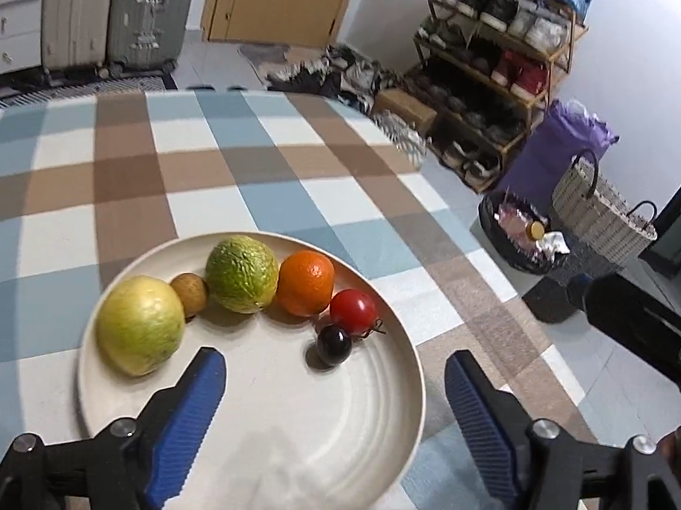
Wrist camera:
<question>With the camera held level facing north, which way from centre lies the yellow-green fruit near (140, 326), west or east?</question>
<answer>west</answer>
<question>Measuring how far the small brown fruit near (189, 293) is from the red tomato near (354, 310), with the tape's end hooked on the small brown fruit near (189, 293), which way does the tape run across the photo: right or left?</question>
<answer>right</answer>
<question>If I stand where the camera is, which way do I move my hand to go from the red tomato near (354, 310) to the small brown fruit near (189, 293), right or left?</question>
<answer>left</answer>
